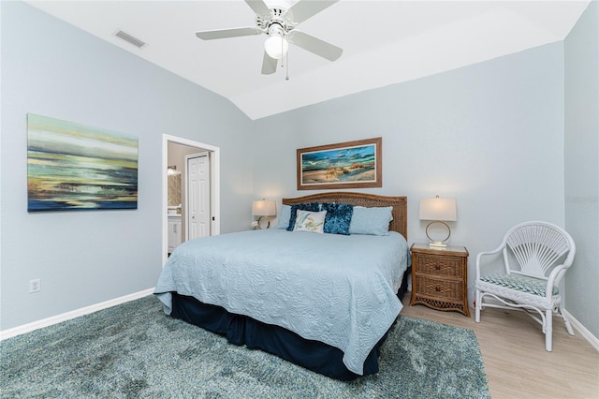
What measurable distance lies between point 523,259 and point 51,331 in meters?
4.61

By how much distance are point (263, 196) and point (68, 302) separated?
2.95m

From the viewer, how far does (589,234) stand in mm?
2086

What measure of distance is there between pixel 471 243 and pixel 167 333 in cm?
335

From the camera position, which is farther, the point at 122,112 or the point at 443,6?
the point at 122,112

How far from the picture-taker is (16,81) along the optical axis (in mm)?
2205

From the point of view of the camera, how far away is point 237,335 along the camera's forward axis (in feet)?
6.55

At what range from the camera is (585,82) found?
7.08ft

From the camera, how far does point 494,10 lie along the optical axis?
7.82 ft

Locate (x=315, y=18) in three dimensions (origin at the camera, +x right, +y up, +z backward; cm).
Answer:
(16, 182, -247)

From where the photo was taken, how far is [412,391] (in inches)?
58.2

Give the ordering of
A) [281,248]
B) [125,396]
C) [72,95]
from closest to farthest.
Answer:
1. [125,396]
2. [281,248]
3. [72,95]

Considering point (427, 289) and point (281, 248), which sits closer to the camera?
point (281, 248)

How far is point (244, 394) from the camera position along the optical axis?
4.82 feet

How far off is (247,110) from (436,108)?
312 centimetres

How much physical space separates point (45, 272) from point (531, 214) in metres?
4.95

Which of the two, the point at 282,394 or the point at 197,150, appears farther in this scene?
the point at 197,150

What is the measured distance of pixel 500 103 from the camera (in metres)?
2.77

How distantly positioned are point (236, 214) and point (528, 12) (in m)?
4.47

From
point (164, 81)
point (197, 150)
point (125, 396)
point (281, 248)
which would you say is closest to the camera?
point (125, 396)

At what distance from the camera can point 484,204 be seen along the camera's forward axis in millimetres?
2850

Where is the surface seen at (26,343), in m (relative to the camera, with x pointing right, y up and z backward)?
(-2.26, -1.19, -2.04)

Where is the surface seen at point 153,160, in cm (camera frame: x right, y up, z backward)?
(-192, 51, -323)
